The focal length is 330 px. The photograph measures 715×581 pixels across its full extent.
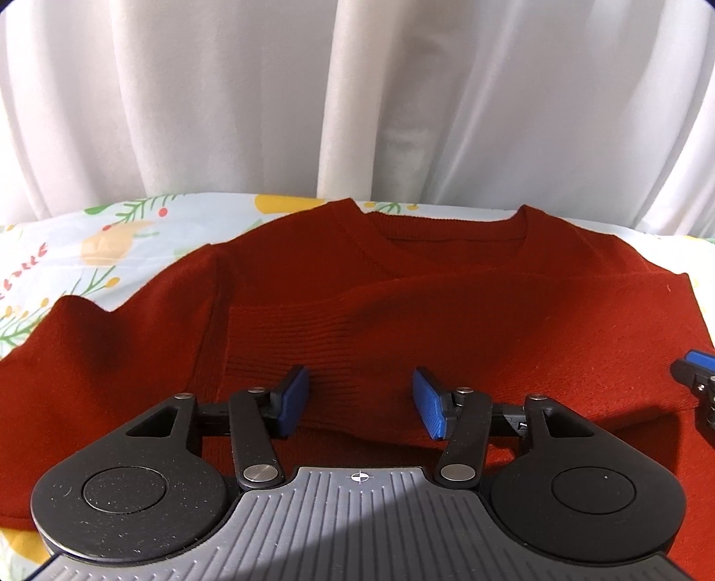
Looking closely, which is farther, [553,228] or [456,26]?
[553,228]

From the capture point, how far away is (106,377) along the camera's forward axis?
0.140m

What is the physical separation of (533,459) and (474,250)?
207mm

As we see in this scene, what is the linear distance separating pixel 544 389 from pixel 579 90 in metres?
0.314

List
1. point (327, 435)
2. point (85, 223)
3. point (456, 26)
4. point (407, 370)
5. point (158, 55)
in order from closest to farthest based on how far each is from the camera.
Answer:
1. point (327, 435)
2. point (407, 370)
3. point (158, 55)
4. point (456, 26)
5. point (85, 223)

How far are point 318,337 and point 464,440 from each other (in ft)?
0.365

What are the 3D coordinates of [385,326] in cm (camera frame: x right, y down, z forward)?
(1.3, 1.5, 17.9)

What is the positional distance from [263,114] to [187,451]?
0.284 m

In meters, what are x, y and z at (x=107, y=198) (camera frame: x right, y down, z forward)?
(-0.295, -0.114, 0.294)

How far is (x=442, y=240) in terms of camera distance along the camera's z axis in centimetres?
25.2

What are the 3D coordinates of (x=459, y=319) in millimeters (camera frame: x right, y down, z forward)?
(55, 13, 185)

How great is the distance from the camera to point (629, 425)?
139mm

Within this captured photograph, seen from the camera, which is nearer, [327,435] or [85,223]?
[327,435]

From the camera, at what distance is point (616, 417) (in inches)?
5.56

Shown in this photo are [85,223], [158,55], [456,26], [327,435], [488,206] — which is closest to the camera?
[327,435]

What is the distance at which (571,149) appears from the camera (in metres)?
0.309

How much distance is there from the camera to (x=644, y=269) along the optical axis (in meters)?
0.244

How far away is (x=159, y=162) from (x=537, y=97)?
15.06 inches

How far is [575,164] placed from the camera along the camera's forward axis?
1.063ft

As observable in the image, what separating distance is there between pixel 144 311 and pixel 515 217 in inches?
12.09

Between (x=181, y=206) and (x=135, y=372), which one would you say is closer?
(x=135, y=372)

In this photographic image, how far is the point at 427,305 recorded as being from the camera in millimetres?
189

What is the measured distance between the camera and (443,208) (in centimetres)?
29.8
